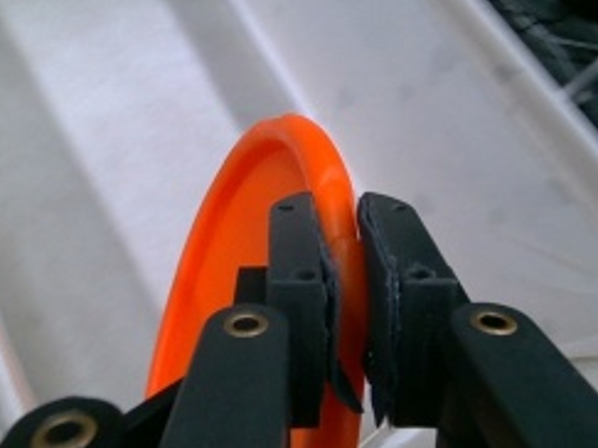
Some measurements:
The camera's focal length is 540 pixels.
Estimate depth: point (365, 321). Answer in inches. 3.6 in from the camera.
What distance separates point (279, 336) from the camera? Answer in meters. Point (279, 336) sits about 0.070 m away.
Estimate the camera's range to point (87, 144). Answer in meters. Around 0.370 m.
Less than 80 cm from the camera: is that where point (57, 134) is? yes
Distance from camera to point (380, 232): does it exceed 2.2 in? yes
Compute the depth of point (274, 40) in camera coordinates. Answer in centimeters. About 44.8 cm.
